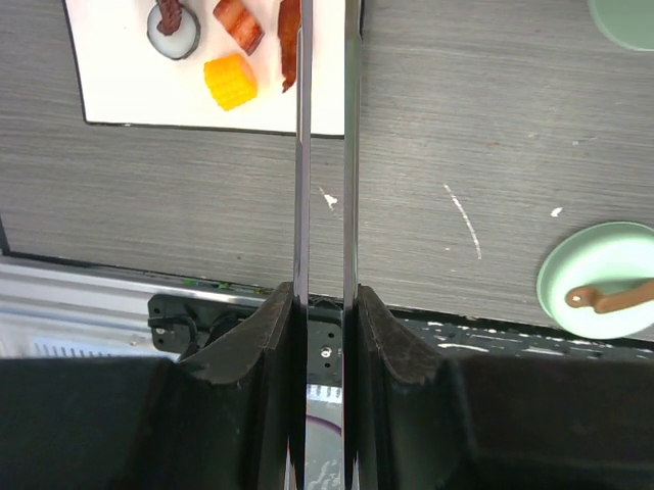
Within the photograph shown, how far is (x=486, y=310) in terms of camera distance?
382 mm

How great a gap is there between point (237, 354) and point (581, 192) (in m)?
0.337

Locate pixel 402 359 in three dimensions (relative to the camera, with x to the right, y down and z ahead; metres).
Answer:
(0.015, 0.022, 0.080)

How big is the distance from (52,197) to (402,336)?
39.7cm

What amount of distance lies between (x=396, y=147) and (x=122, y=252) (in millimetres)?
281

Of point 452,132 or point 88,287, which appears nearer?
point 452,132

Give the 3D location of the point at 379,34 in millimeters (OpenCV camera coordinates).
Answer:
(38, -153, 286)

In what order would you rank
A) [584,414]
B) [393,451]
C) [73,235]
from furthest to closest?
[73,235], [393,451], [584,414]

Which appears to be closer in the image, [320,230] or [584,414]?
[584,414]

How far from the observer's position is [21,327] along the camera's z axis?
44.7cm

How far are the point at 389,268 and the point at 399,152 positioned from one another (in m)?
0.108

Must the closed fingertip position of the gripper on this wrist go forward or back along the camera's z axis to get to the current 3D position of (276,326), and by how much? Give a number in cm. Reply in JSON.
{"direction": "back", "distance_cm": 4.8}

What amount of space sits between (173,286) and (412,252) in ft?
0.786

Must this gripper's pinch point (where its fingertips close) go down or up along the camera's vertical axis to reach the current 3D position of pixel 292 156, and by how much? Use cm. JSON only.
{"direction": "up", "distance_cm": 9.2}

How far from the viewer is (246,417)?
6.3 centimetres

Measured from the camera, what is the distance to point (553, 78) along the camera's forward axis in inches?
11.34

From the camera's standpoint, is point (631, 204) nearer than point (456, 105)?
No

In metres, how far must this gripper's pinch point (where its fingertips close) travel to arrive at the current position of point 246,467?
0.081

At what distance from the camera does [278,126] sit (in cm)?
30.2

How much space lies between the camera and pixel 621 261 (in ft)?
1.052

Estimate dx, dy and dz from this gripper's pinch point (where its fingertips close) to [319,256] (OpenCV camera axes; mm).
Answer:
(-5, -8, 223)

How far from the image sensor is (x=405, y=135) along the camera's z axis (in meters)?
0.316

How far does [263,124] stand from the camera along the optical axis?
0.303m

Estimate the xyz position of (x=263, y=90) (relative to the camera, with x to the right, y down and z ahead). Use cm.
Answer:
(-4.7, -11.5, 29.4)

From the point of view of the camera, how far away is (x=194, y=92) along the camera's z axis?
30.0cm

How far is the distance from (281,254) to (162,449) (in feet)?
1.107

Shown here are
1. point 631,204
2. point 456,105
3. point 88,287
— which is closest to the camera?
point 456,105
